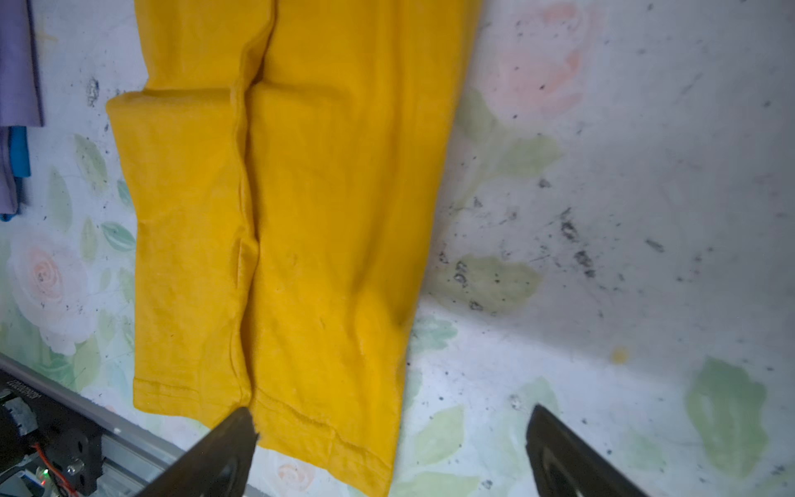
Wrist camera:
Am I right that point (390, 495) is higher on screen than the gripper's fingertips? Nope
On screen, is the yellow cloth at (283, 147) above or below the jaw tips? Above
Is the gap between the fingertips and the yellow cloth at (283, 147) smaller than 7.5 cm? Nope
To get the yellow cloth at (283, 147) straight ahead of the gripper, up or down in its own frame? Up
